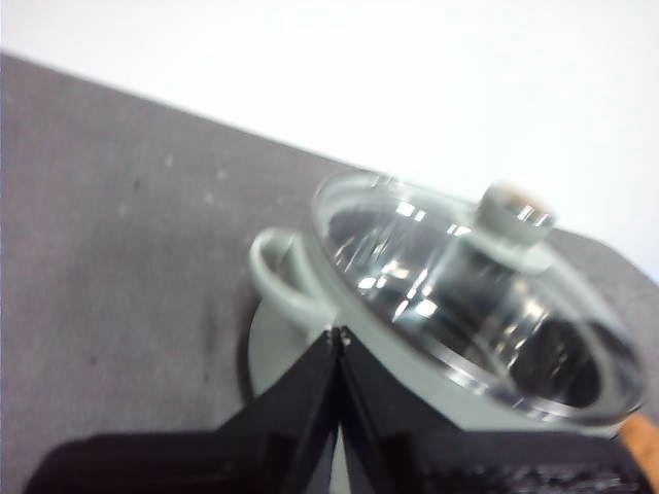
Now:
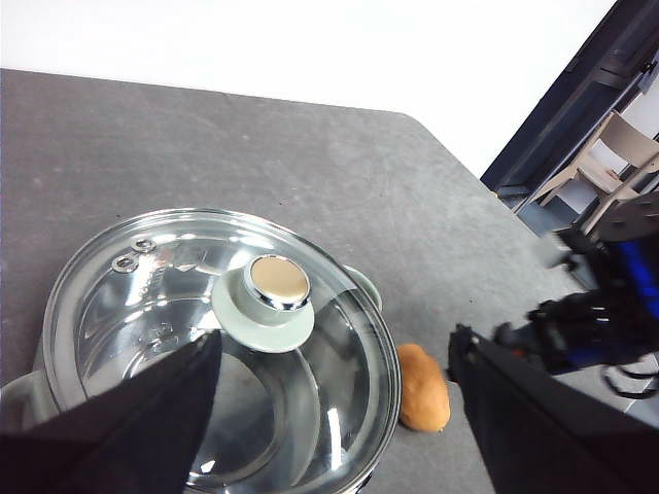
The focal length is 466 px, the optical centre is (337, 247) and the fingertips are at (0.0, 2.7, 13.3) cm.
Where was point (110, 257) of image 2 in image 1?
[362, 185]
